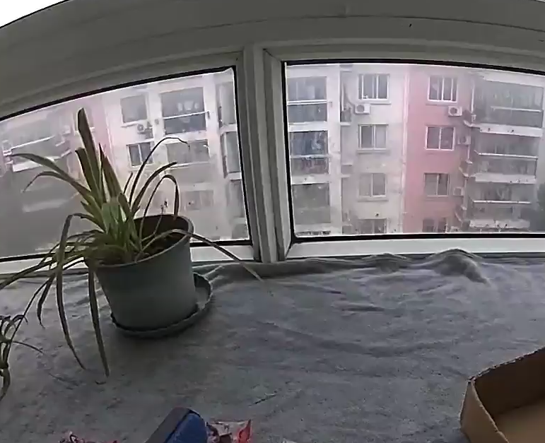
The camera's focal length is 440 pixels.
- In this picture, how far from the camera is pixel (518, 403)? Answer in millimeters. Answer in JSON.
- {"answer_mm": 349}
- In this picture, how far from the camera is pixel (507, 256)? Answer in millimeters. Answer in JSON.
- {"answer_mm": 626}
- In this picture, how far from the camera is pixel (374, 126)? Answer in millimeters. Answer in JSON.
- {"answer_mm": 632}
- In this picture, how far from the camera is pixel (394, 351)? Answer in millimeters. Answer in JSON.
- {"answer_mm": 469}
- In this picture, how far from the camera is pixel (209, 313)? Answer in millimeters. Answer in JSON.
- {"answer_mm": 590}
- In this picture, how far from the camera is pixel (428, 95)? Answer in millimeters. Answer in JSON.
- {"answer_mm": 599}
- What depth would a depth sensor at the camera report for pixel (194, 300)? Answer in millimeters. Answer in JSON.
- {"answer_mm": 592}
- Please determine how far apart pixel (209, 313) and pixel (194, 300) are. Answer in millimeters. Answer in JSON.
- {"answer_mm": 28}
